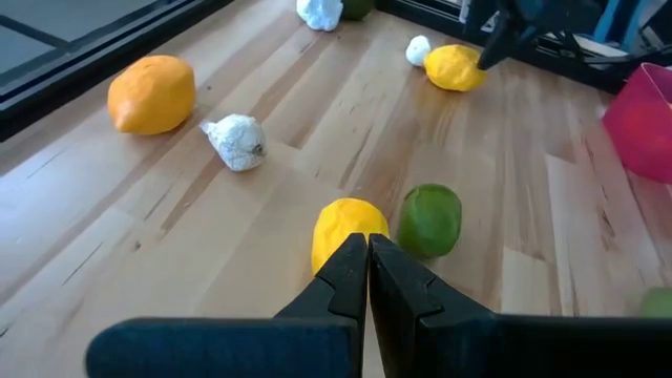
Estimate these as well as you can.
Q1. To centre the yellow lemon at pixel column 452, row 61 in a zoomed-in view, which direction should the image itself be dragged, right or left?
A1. Left.

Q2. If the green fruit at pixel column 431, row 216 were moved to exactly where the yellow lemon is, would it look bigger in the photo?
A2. No.

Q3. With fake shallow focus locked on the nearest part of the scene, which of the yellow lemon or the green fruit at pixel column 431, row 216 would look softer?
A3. The yellow lemon.

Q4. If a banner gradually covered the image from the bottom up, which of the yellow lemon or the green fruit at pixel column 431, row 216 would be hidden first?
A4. The green fruit.

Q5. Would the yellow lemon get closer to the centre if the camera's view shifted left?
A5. No.

